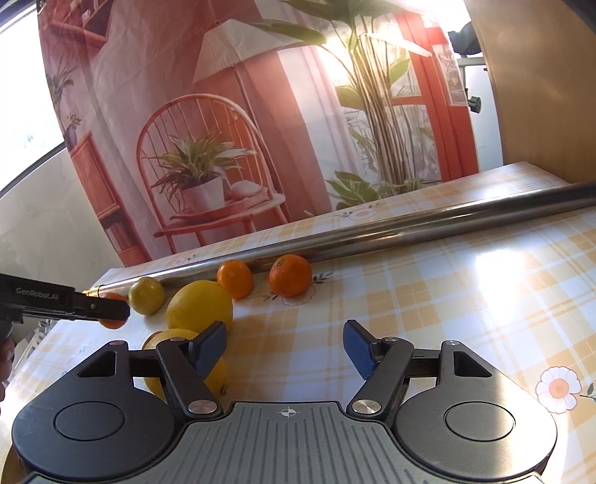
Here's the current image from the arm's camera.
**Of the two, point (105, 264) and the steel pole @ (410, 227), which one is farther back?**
Point (105, 264).

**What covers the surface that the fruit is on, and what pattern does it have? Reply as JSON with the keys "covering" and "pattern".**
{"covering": "tablecloth", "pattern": "plaid with flowers"}

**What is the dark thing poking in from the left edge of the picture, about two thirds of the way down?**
Part of a black gripper device

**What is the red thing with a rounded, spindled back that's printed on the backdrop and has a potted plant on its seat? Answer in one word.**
Chair

